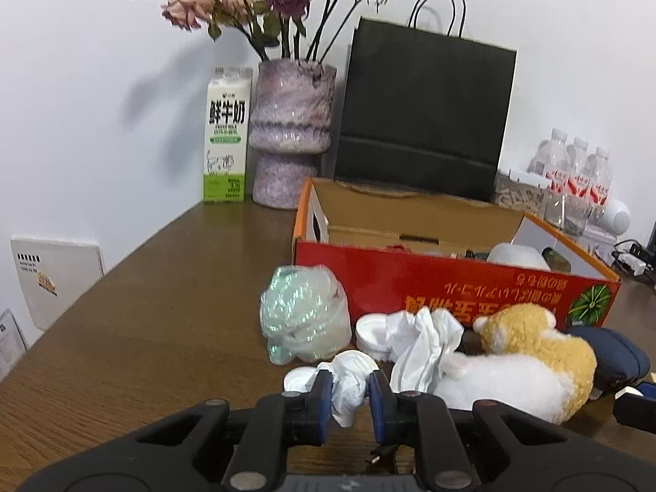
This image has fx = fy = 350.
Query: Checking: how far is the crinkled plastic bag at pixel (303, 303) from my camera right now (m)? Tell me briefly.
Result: I'd say 0.218 m.
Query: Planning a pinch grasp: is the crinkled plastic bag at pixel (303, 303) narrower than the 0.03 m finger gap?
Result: no
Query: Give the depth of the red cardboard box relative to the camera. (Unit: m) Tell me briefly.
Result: It's about 0.482 m away.
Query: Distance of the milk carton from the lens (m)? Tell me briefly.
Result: Around 0.477 m.
